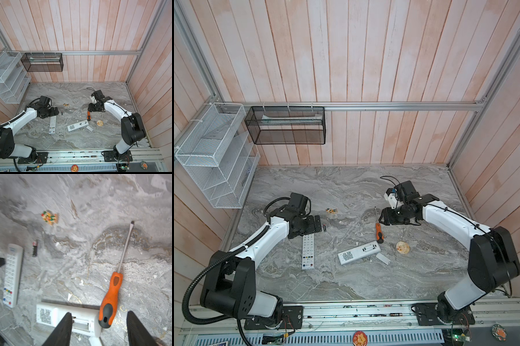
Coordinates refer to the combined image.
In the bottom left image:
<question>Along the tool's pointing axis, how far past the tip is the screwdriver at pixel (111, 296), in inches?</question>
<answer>about 3.1 inches</answer>
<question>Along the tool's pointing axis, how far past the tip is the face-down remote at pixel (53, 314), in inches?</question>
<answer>about 4.1 inches</answer>
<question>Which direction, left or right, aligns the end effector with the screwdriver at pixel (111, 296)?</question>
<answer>right</answer>
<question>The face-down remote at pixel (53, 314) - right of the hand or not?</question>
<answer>nope</answer>
